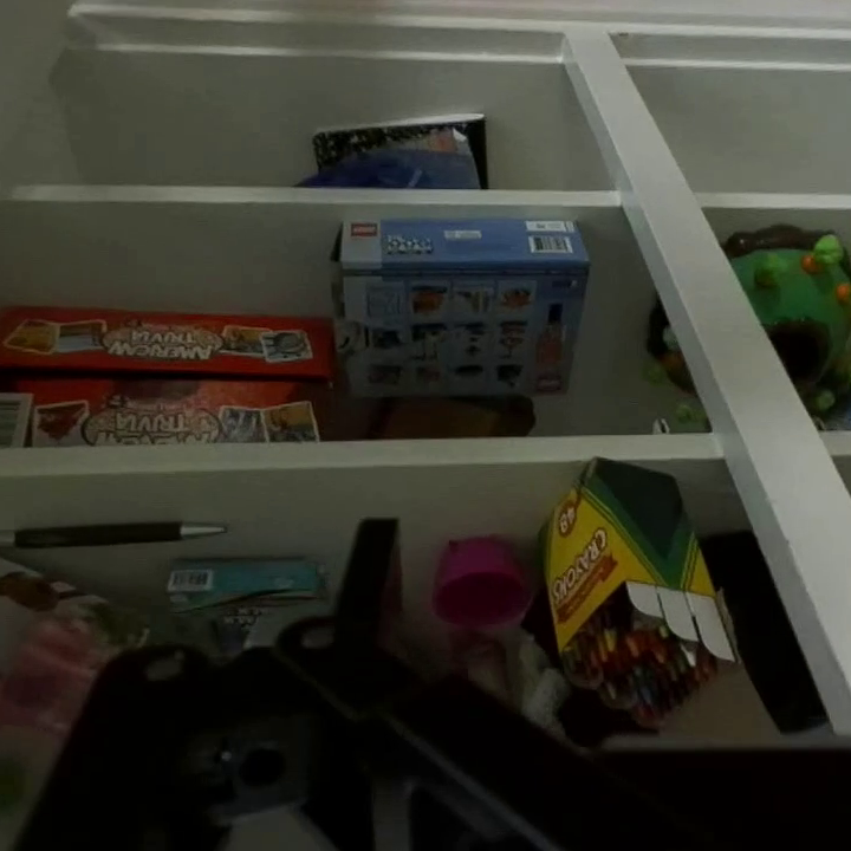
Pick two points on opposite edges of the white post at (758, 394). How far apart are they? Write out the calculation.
Real size ≈ 5.1 cm
Edge pixels: (708, 415), (791, 381)
Size in the image = √((791 - 708)² + (415 - 381)²) = 90 px
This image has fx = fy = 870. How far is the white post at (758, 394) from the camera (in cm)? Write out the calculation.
Distance = focal length × real size / size in the image = 870 × 5.1 / 90 = 49.3 cm
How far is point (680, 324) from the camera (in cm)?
55.8
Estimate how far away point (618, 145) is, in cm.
68.5
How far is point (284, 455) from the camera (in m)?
0.48
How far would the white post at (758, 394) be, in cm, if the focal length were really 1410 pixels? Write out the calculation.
Distance = focal length × real size / size in the image = 1410 × 5.1 / 90 = 79.9 cm
